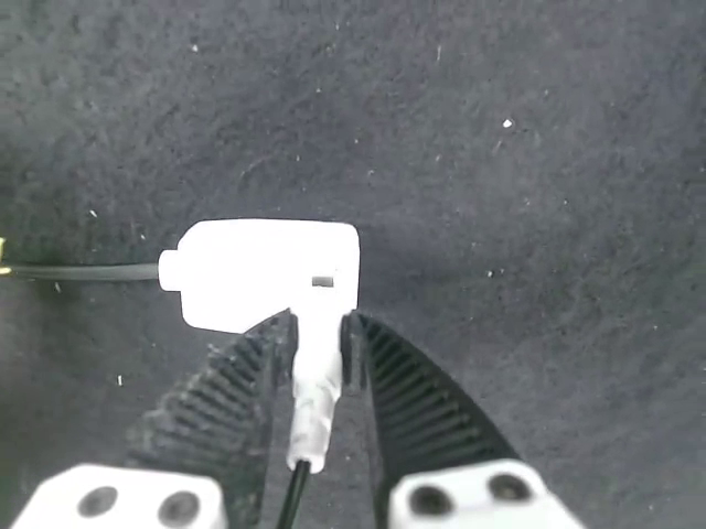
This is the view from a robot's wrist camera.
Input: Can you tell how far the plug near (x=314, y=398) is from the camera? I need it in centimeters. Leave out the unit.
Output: 12.3
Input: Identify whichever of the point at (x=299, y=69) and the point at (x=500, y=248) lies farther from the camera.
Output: point at (x=500, y=248)
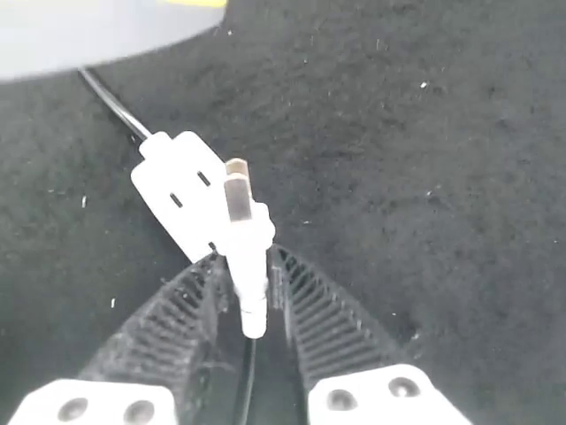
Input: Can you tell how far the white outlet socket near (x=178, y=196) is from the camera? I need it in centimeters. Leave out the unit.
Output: 14.0
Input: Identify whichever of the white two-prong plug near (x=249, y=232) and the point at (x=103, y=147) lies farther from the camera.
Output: point at (x=103, y=147)
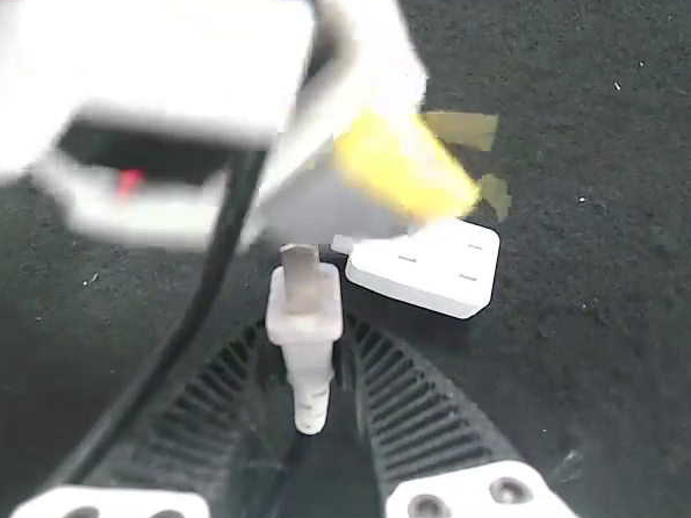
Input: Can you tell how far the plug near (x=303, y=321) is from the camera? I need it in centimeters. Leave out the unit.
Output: 11.6
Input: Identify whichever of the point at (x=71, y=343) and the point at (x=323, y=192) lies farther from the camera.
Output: point at (x=71, y=343)
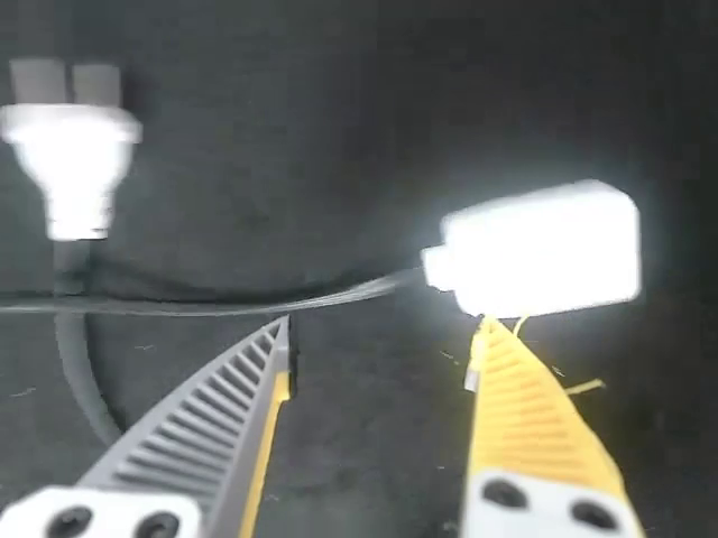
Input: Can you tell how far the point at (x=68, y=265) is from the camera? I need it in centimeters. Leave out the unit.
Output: 16.4
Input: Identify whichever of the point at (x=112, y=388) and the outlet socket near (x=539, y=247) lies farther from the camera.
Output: point at (x=112, y=388)
